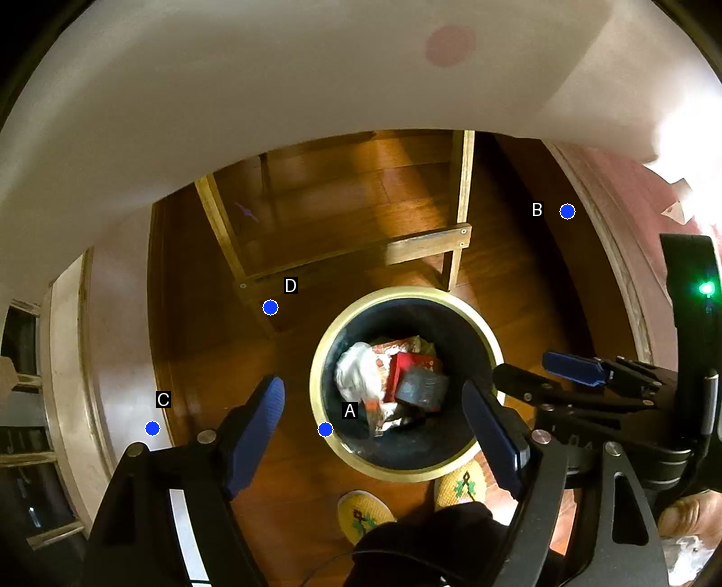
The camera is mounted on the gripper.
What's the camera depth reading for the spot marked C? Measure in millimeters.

371 mm

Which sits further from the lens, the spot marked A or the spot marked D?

The spot marked D

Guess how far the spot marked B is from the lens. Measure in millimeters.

442 mm

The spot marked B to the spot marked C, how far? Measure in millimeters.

929 mm

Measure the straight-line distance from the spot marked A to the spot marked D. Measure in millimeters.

362 mm

